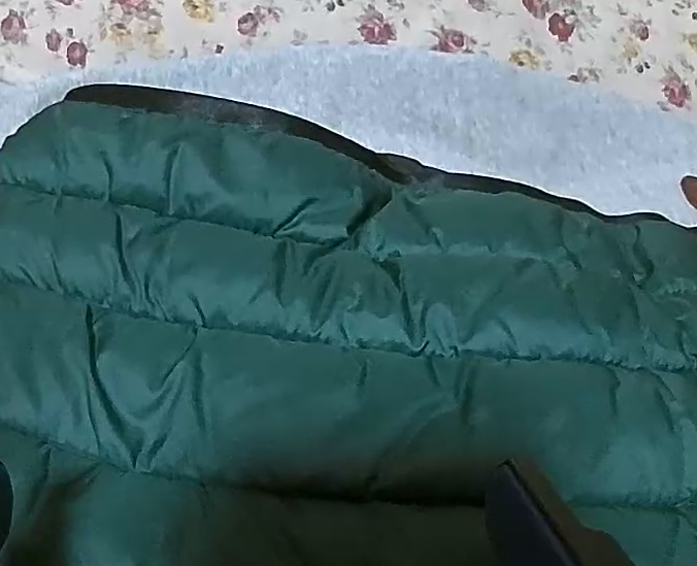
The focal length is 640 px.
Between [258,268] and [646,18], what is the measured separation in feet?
1.586

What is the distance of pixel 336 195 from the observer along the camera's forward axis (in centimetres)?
21.0

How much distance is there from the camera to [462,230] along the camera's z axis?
0.209 meters

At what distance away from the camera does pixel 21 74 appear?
18.55 inches

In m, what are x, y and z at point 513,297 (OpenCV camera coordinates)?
(0.048, 0.004, 0.181)

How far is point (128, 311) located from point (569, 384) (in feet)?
0.402

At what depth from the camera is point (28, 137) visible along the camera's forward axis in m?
0.210

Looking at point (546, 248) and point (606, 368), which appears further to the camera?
point (546, 248)

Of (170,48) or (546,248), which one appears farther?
(170,48)

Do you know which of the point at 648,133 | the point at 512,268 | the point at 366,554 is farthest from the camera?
the point at 648,133

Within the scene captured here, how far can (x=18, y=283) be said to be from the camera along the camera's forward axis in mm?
174

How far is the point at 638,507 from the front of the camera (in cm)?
13.8

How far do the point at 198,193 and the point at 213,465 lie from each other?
9.3 cm

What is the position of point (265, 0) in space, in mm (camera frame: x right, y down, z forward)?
(-60, -226, 471)

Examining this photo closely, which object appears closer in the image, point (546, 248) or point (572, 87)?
point (546, 248)

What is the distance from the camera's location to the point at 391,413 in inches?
5.98

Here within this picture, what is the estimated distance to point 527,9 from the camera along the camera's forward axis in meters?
0.475

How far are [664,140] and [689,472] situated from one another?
0.394m

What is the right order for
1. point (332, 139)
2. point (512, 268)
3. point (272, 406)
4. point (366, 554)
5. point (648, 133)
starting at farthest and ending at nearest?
point (648, 133) → point (332, 139) → point (512, 268) → point (272, 406) → point (366, 554)

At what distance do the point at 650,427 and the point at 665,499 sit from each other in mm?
19

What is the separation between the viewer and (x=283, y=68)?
44.6cm

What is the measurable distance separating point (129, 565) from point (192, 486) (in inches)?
0.96

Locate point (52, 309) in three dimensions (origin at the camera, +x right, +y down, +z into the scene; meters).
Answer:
(-0.083, 0.007, 0.166)
